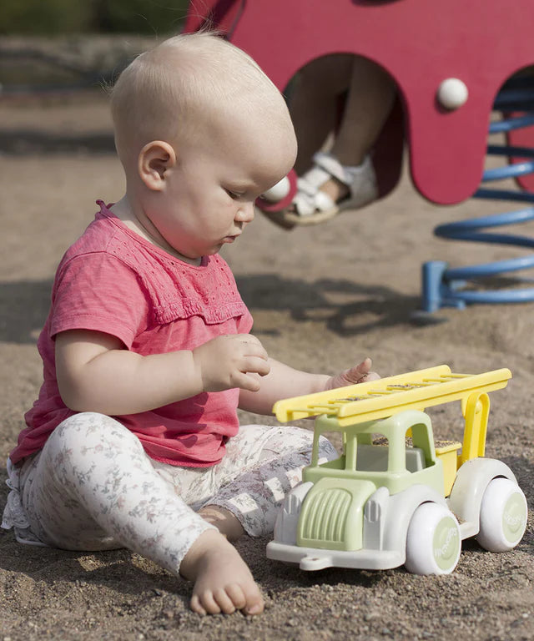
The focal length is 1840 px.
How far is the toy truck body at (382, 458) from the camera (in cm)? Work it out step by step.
Opposite edges: (276, 520), (527, 518)
True span ~ 21.3 cm
Span in pixels = sqrt((527 - 276)**2 + (520 - 518)**2) = 251 px
Distance = focal length * true span / span in pixels = 1840 * 21.3 / 251 = 156.1 cm
